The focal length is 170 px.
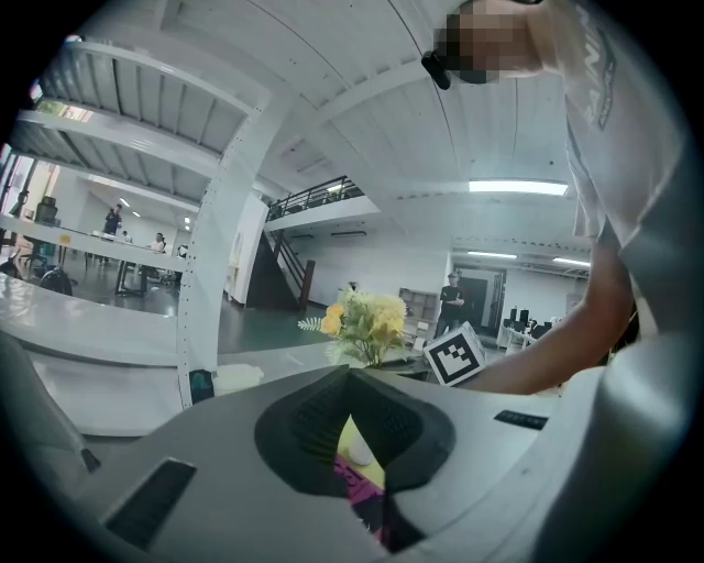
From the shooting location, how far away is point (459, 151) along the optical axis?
4.913 feet

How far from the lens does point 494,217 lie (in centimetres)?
251.9

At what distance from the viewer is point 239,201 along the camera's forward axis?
3.321 feet

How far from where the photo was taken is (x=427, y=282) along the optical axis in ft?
12.03

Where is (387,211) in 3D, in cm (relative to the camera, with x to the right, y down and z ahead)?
(66.9, -133.8, 302.5)

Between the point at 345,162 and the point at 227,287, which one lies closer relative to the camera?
the point at 345,162

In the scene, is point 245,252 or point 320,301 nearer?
point 245,252

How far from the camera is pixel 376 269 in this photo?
14.460 ft

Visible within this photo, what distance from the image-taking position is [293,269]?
16.056 feet

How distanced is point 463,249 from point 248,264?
5.16 m

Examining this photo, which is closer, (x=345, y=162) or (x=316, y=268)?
(x=345, y=162)

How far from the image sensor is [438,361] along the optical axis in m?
0.20

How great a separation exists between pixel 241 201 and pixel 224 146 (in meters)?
0.46

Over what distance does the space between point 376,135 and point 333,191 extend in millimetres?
3244

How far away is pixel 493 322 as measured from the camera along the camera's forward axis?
4693mm

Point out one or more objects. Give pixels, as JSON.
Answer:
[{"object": "flowers", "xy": [363, 319]}]

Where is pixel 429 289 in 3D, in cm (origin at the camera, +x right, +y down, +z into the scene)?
(175.7, 20.3, 360.9)

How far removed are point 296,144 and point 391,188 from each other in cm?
508.4
